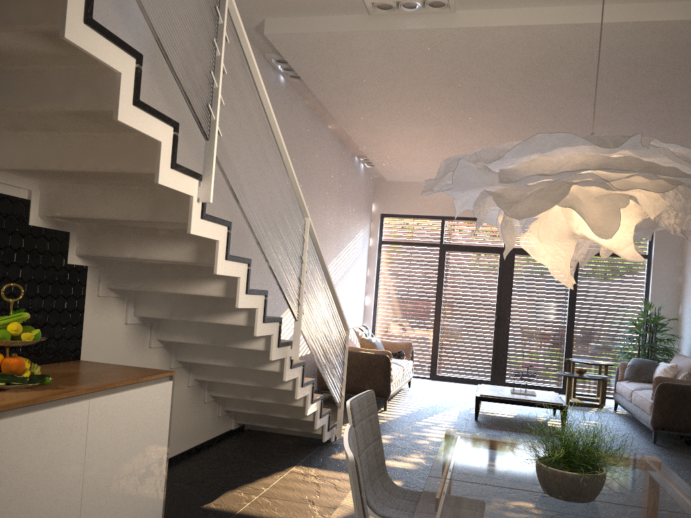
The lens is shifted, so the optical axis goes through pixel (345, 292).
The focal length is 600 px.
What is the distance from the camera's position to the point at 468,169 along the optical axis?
1940 millimetres

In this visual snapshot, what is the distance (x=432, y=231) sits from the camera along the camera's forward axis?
10724 millimetres

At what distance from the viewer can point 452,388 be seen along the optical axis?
9667mm

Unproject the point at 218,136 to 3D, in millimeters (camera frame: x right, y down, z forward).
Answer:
(-594, -725, 2790)

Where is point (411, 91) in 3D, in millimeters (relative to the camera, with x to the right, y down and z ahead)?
(653, -1972, 5874)

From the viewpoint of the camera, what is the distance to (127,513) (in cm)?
289

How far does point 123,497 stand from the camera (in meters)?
2.85

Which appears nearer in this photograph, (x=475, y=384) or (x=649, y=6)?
(x=649, y=6)

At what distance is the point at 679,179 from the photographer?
165 centimetres

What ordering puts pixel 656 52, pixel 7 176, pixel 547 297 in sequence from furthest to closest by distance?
pixel 547 297
pixel 656 52
pixel 7 176

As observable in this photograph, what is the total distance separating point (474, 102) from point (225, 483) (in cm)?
433

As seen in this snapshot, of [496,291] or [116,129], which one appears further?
[496,291]

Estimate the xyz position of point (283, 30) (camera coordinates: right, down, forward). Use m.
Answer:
(-0.50, -2.09, 4.78)

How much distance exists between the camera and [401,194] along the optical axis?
10.7 m

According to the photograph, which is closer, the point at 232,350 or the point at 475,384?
the point at 232,350

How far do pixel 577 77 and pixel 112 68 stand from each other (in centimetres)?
436

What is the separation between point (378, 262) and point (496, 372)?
2854mm

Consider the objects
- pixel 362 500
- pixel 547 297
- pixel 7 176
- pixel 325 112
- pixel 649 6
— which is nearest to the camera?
pixel 362 500

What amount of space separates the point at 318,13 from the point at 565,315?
7.23 metres

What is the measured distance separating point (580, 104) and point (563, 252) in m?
4.53

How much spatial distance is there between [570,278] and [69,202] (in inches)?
92.0

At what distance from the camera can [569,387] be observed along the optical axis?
8900 millimetres

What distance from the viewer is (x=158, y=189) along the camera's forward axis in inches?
111
